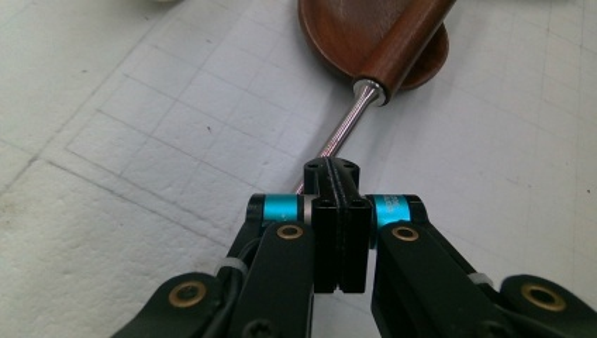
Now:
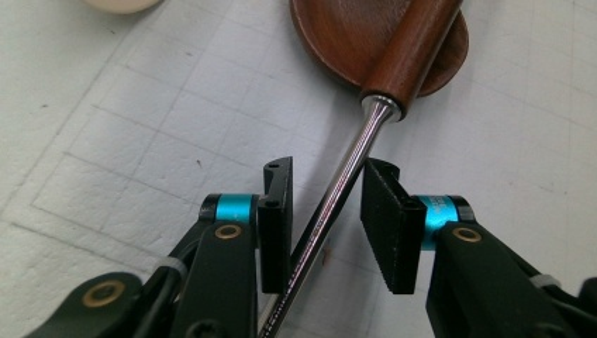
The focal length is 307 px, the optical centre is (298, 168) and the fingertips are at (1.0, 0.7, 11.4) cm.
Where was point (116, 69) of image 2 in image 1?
[146, 48]
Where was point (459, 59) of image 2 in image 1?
[439, 63]
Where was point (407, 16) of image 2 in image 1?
[397, 23]
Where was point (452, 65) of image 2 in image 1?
[433, 67]
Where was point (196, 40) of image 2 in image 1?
[216, 30]
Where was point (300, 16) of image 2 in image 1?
[306, 17]
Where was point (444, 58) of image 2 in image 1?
[427, 61]
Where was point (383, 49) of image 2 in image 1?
[374, 49]
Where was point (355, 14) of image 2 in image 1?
[353, 21]
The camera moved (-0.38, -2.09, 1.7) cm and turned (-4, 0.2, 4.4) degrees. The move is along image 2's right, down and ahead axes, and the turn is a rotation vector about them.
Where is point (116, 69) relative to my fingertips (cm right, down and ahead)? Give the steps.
In image 1: (146, 48)
Lens distortion: small
Corrected for the turn = (146, 48) rotated by (4, -0.2, -4.4) degrees = (130, 35)
Parallax in y = 35 - 69 = -34 px
Pixels from centre = 35 - 168 = -133 px
Depth = (focal length * move down - pixels from centre * move ahead) / parallax = (307 * (-2.09) - (-133) * 1.7) / (-34) = (-641.63 - (-226.1)) / (-34) = -415.53 / (-34) = 12.2 cm
Right of the camera = (x - centre x) * depth / focal length = (116 - 298) * 12.2 / 307 = -7.2 cm
Down from the camera = (y - centre y) * depth / focal length = (69 - 168) * 12.2 / 307 = -3.9 cm
Offset = (right, down, depth) - fingertips = (-7.2, -3.9, 12.2) - (1.0, 0.7, 11.4) = (-8.2, -4.6, 0.8) cm
Between the fingers? no
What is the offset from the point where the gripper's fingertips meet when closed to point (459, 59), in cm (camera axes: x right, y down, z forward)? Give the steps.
In image 1: (439, 63)
Lens distortion: small
Corrected for the turn = (439, 63) rotated by (4, -0.2, -4.4) degrees = (432, 28)
Parallax in y = 28 - 59 = -31 px
Pixels from centre = 28 - 168 = -140 px
Depth = (focal length * move down - pixels from centre * move ahead) / parallax = (307 * (-2.09) - (-140) * 1.7) / (-31) = (-641.63 - (-238)) / (-31) = -403.63 / (-31) = 13.0 cm
Right of the camera = (x - centre x) * depth / focal length = (459 - 298) * 13.0 / 307 = 6.8 cm
Down from the camera = (y - centre y) * depth / focal length = (59 - 168) * 13.0 / 307 = -4.6 cm
Offset = (right, down, depth) - fingertips = (6.8, -4.6, 13.0) - (1.0, 0.7, 11.4) = (5.8, -5.3, 1.6) cm
Between the fingers? no
